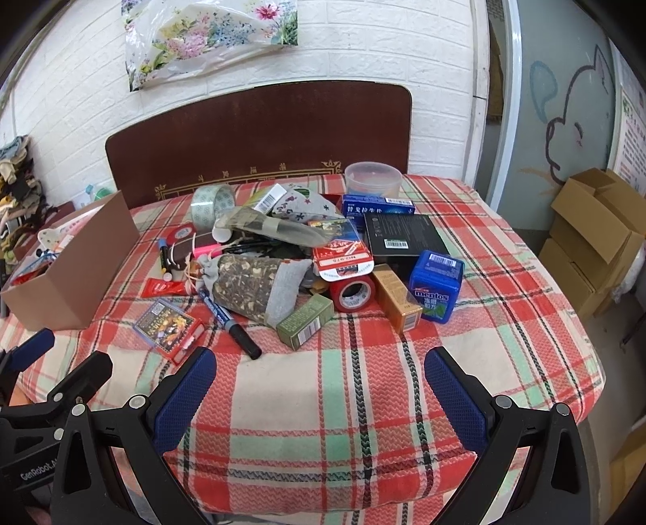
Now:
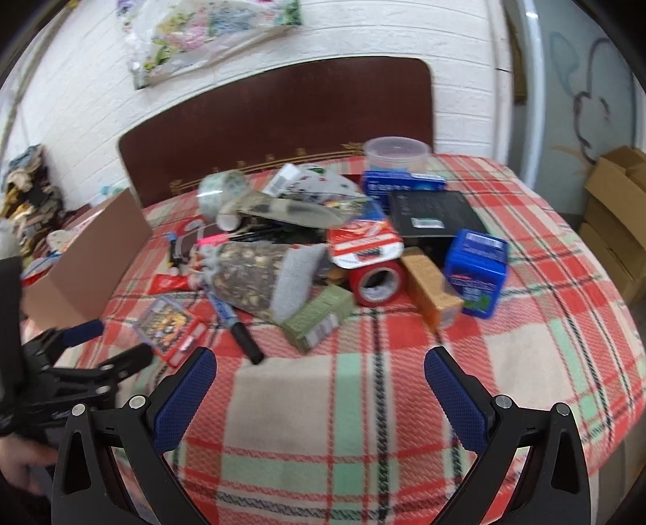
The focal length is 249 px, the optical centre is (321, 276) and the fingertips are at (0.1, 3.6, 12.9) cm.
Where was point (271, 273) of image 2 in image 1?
[266, 283]
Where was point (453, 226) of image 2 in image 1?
[418, 247]
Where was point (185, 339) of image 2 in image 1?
[187, 339]
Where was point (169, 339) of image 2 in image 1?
[172, 339]
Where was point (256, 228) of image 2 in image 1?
[246, 241]
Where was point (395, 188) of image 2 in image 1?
[369, 211]
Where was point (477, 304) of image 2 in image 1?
[435, 311]
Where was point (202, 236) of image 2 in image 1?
[194, 244]
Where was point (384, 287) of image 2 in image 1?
[359, 297]
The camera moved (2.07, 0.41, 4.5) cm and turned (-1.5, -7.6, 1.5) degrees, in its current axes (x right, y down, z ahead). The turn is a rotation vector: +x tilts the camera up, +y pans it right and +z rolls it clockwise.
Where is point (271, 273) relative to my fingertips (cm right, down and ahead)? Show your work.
In image 1: (266, 283)
Lens distortion: small
Without the rotation = (266, 283) rotated by (1.5, 7.6, -1.5) degrees = (300, 277)
Parallax in x = 300 - 271 = 29 px
Pixels from centre = 300 - 321 = -21 px
Depth = (focal length * move right - pixels from centre * move ahead) / parallax = (249 * 2.07 - (-21) * 4.5) / 29 = (515.43 - (-94.5)) / 29 = 609.93 / 29 = 21.0 cm
Right of the camera = (x - centre x) * depth / focal length = (271 - 321) * 21.0 / 249 = -4.2 cm
Down from the camera = (y - centre y) * depth / focal length = (273 - 276) * 21.0 / 249 = -0.3 cm
From the fingertips = (right, down, depth) - fingertips = (-4.2, -0.3, 21.0) - (0.1, 3.6, 12.9) = (-4.3, -3.9, 8.1) cm
Between the fingers? no
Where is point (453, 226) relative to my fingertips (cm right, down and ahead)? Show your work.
In image 1: (418, 247)
Lens distortion: too large to triangulate
Depth: about 22.3 cm
Right of the camera: about 13.3 cm
Down from the camera: about -5.0 cm
From the fingertips = (right, down, depth) - fingertips = (13.3, -5.0, 22.3) - (0.1, 3.6, 12.9) = (13.2, -8.6, 9.4) cm
Between the fingers? no
